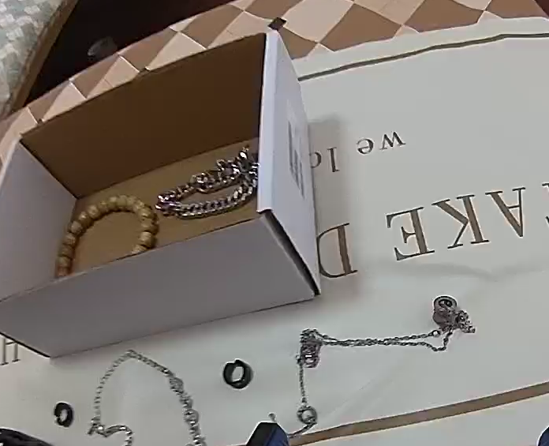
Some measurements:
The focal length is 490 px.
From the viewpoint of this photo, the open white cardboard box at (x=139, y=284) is 0.21 m away.
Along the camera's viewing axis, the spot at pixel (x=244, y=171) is 0.28 m out.
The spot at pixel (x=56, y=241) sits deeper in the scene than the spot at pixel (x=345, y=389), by 0.11 m.
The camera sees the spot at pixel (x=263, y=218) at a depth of 0.18 m.
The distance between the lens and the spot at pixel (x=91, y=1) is 1.80 m.
